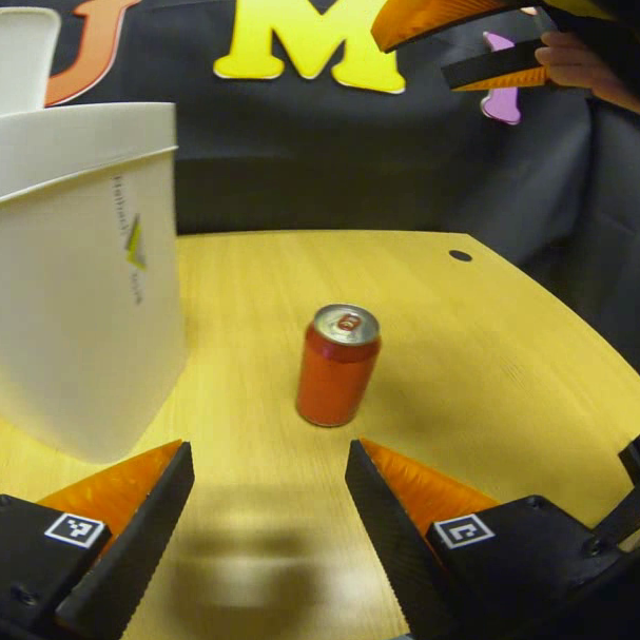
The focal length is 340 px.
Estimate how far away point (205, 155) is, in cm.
48.9
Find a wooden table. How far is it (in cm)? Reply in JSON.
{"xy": [512, 369], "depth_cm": 35.7}
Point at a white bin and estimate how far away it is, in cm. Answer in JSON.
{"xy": [49, 274], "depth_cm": 14.1}
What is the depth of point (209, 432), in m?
0.277
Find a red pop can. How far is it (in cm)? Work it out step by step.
Location: (337, 366)
Endpoints: (302, 360), (373, 371)
Apparent size = sqrt((373 - 302)^2 + (371 - 360)^2) = 72 px
Actual size ≈ 5.5 cm
Depth = focal length * actual size / apparent size = 340 * 5.5 / 72 = 26.0 cm
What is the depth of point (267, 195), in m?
0.571
